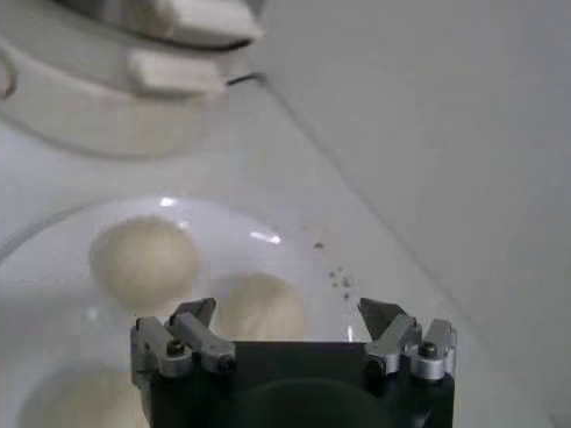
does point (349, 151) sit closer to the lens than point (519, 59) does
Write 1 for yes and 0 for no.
0

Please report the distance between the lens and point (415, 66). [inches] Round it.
approximately 20 inches

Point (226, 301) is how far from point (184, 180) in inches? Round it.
approximately 6 inches

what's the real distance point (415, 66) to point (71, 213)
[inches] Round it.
approximately 17 inches

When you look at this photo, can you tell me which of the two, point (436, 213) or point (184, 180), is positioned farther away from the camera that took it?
point (436, 213)

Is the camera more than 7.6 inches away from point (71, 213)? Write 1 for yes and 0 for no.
1

